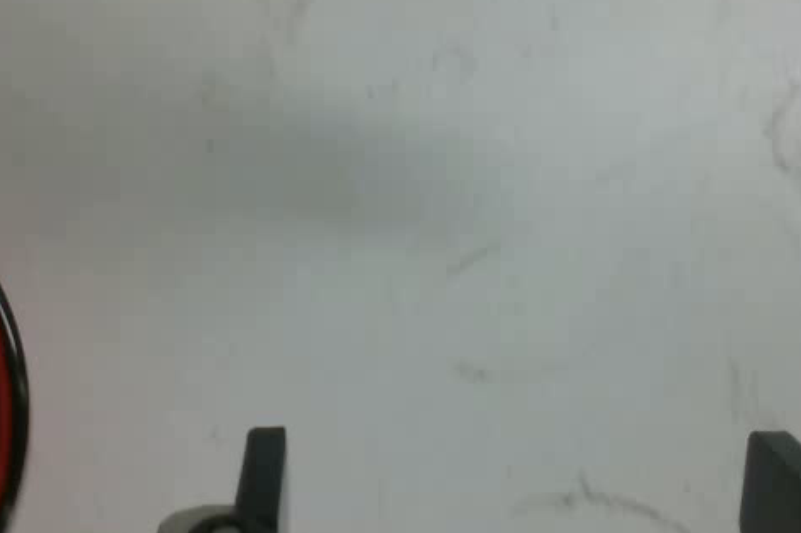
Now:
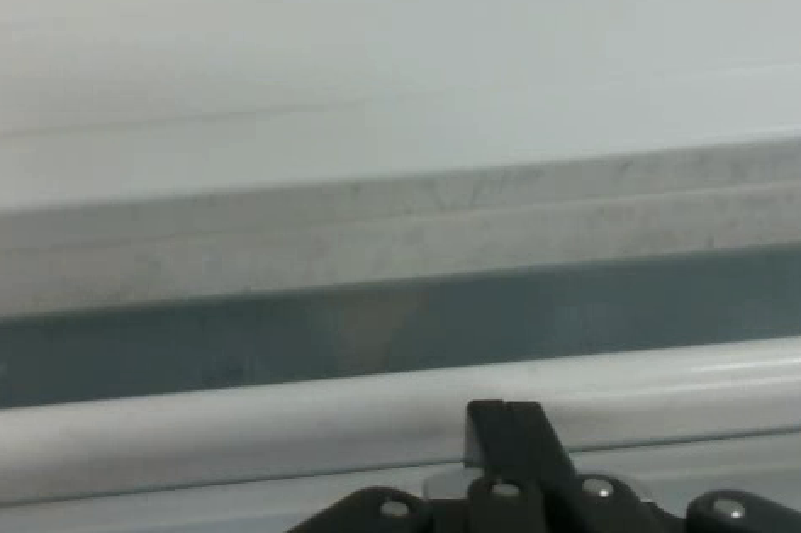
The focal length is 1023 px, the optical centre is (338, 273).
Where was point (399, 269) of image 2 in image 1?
out of view
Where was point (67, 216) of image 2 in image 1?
out of view
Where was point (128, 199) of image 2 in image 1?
out of view
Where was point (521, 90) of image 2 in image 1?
out of view
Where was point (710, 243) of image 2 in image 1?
out of view
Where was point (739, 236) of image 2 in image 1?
out of view
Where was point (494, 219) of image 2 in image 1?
out of view
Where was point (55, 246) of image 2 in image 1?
out of view
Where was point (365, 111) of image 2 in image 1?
out of view
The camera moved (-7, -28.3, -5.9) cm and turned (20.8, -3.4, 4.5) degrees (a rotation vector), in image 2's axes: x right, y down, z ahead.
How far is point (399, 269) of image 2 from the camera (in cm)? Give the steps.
Same point in image 1: out of view, so can't triangulate
Depth by eye ≈ 26.6 cm
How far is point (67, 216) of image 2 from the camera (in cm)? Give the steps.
Same point in image 1: out of view, so can't triangulate
Depth by eye ≈ 23.9 cm
